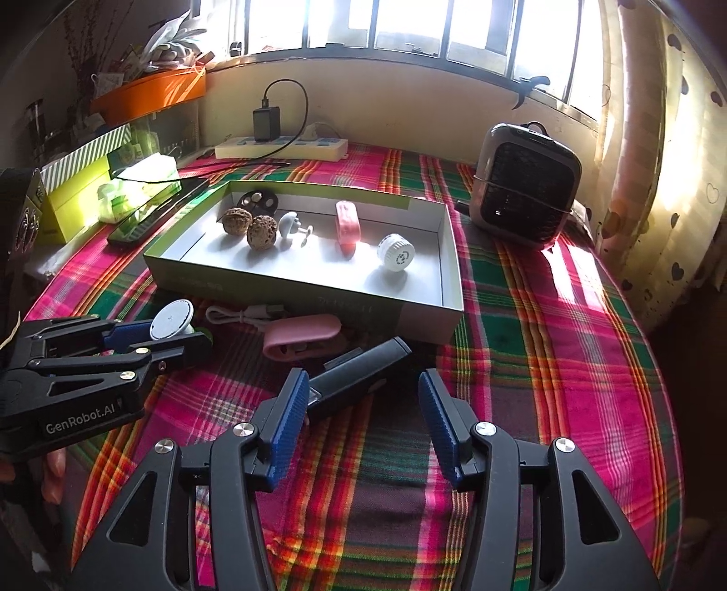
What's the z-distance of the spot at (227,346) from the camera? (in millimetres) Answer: 170 millimetres
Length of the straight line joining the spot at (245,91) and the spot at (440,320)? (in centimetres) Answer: 63.0 centimetres
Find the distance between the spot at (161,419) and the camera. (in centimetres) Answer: 12.7 centimetres
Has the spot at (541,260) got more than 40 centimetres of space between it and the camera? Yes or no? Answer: no
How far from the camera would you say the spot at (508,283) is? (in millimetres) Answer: 241 millimetres
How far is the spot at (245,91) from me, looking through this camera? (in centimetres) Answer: 44.1 centimetres
